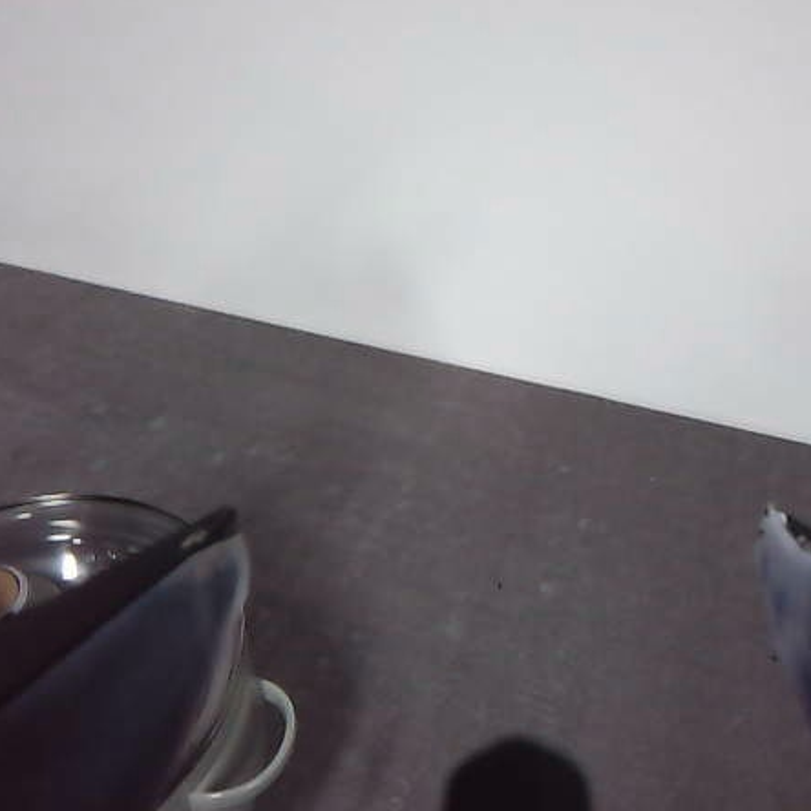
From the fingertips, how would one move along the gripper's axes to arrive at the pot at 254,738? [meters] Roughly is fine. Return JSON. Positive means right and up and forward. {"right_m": -0.14, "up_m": -0.28, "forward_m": 0.23}
